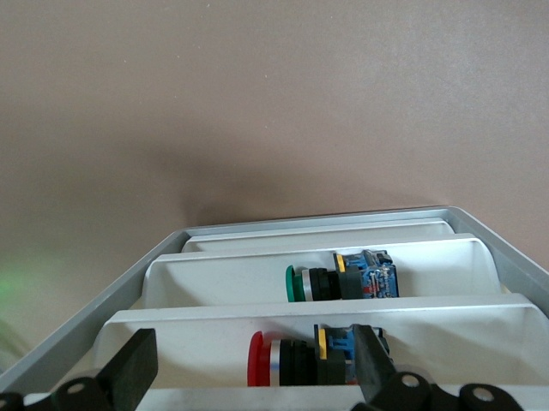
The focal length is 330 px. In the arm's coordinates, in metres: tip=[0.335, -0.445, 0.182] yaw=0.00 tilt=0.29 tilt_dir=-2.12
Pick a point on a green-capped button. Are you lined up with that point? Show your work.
Green-capped button: pixel (340, 282)
Going straight down, the gripper lands at: (256, 334)
Offset right in the picture ~ 0.043 m
Offset up in the picture ~ -0.008 m (measured parallel to the ground, though from here the point appears above the landing spot)
Picture right, in the arm's axes = (cos(yaw), sin(yaw)) = (cos(0.00), sin(0.00)) = (1.000, 0.000)
Picture up, in the arm's axes = (-sin(yaw), cos(yaw)) = (0.000, 1.000)
Move = offset right * picture right + offset up * picture up = 0.043 * (1.000, 0.000) + (-0.008) * (0.000, 1.000) = (0.043, -0.008) m
Target = tip + move = (0.335, -0.445) + (0.043, -0.008) = (0.378, -0.453) m
Distance to move = sqrt(0.043**2 + (-0.008)**2) = 0.044 m
Lined up (within 0.02 m)? 0.044 >= 0.02, so no
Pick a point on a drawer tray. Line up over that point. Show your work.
Drawer tray: pixel (198, 342)
Going straight down, the gripper lands at: (256, 334)
Offset right in the picture ~ -0.043 m
Offset up in the picture ~ -0.032 m
Picture right, in the arm's axes = (cos(yaw), sin(yaw)) = (cos(0.00), sin(0.00)) = (1.000, 0.000)
Picture up, in the arm's axes = (-sin(yaw), cos(yaw)) = (0.000, 1.000)
Move = offset right * picture right + offset up * picture up = -0.043 * (1.000, 0.000) + (-0.032) * (0.000, 1.000) = (-0.043, -0.032) m
Target = tip + move = (0.335, -0.445) + (-0.043, -0.032) = (0.292, -0.477) m
Distance to move = sqrt((-0.043)**2 + (-0.032)**2) = 0.054 m
Lined up to begin with (within 0.02 m)? 0.054 >= 0.02, so no
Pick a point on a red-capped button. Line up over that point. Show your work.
Red-capped button: pixel (296, 359)
Going straight down, the gripper lands at: (256, 334)
Offset right in the picture ~ 0.019 m
Offset up in the picture ~ -0.019 m
Picture right, in the arm's axes = (cos(yaw), sin(yaw)) = (cos(0.00), sin(0.00)) = (1.000, 0.000)
Picture up, in the arm's axes = (-sin(yaw), cos(yaw)) = (0.000, 1.000)
Move = offset right * picture right + offset up * picture up = 0.019 * (1.000, 0.000) + (-0.019) * (0.000, 1.000) = (0.019, -0.019) m
Target = tip + move = (0.335, -0.445) + (0.019, -0.019) = (0.354, -0.464) m
Distance to move = sqrt(0.019**2 + (-0.019)**2) = 0.027 m
Lined up to begin with (within 0.02 m)? 0.027 >= 0.02, so no
